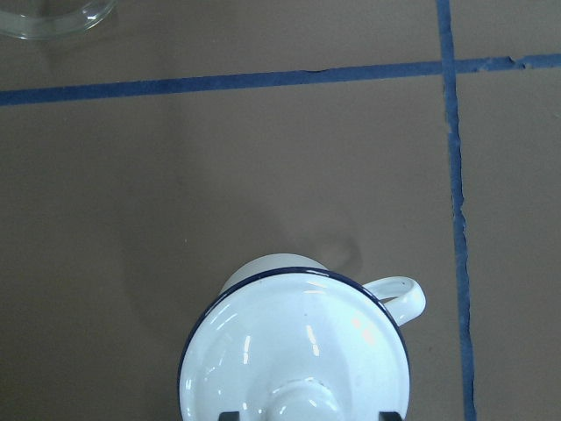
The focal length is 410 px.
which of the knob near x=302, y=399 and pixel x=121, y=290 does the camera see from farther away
Pixel x=121, y=290.
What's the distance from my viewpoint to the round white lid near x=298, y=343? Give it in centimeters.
Approx. 16.5 cm.
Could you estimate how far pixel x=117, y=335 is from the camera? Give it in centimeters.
Approx. 28.4 cm.
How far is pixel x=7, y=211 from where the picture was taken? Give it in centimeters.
Approx. 27.7 cm.
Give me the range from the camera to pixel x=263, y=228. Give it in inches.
Approx. 11.3 in.
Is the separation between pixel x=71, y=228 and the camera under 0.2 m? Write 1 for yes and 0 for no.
0
